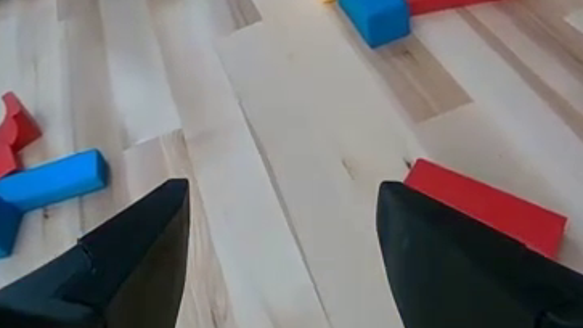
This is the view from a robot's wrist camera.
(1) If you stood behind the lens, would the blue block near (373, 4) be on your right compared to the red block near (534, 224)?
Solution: No.
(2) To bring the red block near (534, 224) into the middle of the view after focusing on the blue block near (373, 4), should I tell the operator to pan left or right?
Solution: Right.
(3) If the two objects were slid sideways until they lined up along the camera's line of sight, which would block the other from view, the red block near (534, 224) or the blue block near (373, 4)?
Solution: The red block.
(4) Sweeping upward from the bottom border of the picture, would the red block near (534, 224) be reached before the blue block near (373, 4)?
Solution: Yes.
